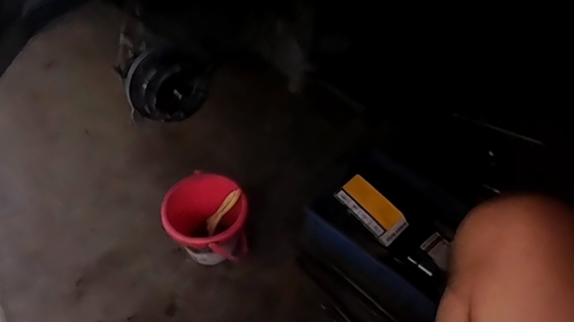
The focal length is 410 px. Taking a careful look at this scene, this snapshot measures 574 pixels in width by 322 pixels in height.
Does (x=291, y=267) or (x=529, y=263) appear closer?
(x=529, y=263)

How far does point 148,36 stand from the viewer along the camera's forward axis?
771 millimetres

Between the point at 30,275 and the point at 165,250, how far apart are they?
25.6 cm

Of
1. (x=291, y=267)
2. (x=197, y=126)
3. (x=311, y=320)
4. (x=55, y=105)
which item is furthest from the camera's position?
(x=55, y=105)

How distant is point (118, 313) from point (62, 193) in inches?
12.82

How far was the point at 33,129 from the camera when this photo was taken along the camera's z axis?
1037 millimetres

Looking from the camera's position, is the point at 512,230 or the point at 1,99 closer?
the point at 512,230

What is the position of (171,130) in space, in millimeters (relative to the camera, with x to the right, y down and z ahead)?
(-292, -78, 1026)

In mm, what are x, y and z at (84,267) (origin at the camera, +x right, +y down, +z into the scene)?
(-403, 212, 808)

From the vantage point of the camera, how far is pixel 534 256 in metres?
0.353

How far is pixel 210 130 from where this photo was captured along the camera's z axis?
0.976m

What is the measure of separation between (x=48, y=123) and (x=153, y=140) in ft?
0.916

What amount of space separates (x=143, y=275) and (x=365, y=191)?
19.18 inches

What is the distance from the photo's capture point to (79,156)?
0.981 m

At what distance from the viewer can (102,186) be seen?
921mm

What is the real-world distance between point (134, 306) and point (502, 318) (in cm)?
63.3

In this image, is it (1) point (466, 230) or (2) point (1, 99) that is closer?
(1) point (466, 230)

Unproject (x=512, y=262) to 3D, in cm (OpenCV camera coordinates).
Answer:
(20.1, 9.1, 36.3)

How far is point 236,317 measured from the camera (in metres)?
0.749

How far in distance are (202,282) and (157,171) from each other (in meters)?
0.319

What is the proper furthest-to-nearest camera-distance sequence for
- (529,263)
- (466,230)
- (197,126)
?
1. (197,126)
2. (466,230)
3. (529,263)

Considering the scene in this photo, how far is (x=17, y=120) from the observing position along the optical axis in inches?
41.76

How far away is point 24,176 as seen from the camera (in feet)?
3.123
